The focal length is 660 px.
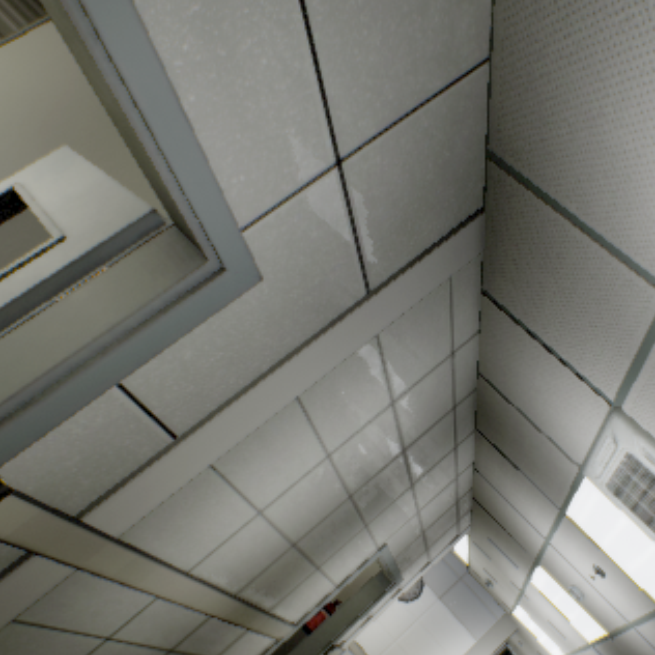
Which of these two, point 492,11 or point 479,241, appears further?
point 479,241

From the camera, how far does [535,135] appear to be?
96.3 inches

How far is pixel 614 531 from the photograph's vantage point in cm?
415

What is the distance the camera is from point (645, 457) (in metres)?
3.05

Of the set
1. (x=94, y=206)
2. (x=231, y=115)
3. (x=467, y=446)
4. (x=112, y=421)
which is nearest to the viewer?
(x=231, y=115)

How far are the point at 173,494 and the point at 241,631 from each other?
7.85 ft

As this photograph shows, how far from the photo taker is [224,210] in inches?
82.6

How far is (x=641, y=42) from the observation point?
5.95 ft

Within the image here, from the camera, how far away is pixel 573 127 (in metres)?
2.25

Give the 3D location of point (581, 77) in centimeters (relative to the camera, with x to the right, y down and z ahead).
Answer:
(81, -78, 208)

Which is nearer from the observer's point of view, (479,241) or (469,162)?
(469,162)

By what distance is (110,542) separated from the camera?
2.85m

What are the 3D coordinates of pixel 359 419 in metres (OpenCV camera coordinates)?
(0.20, 0.53, 3.76)

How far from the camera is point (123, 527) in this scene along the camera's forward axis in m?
2.88

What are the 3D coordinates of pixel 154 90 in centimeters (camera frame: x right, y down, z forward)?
(-38, -54, 173)

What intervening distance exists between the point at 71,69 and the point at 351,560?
4.09 m

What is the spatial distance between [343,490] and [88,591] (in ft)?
5.57

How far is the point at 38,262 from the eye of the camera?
2436 mm

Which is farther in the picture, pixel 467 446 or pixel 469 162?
pixel 467 446

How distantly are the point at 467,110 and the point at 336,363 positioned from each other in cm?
124

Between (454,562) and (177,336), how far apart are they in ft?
32.5

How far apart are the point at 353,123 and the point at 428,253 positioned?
91cm

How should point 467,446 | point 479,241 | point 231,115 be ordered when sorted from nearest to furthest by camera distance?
point 231,115 → point 479,241 → point 467,446
